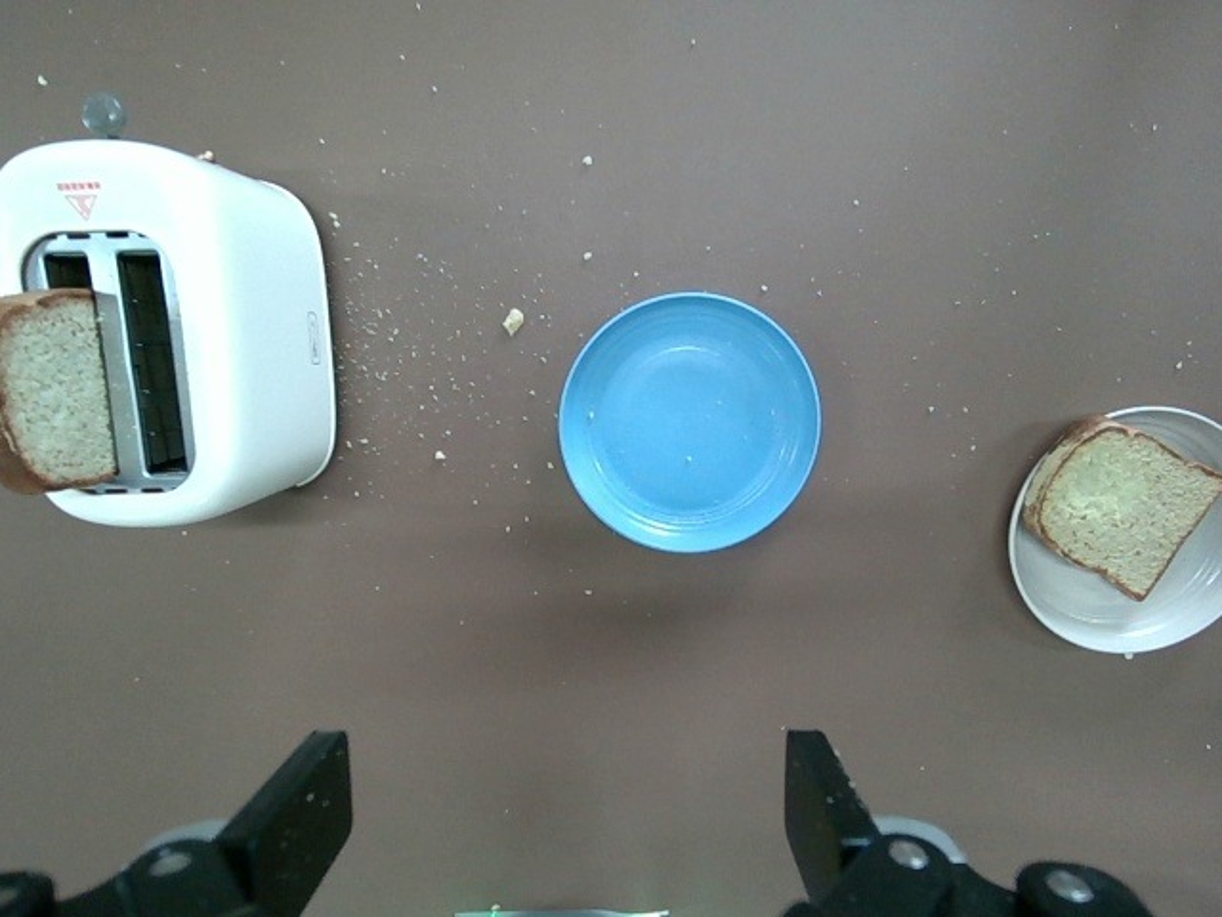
Give me the signed offset of the toaster from the camera along each of the axes x right, y down, z forward, in meters.
(-0.237, -0.119, 0.415)

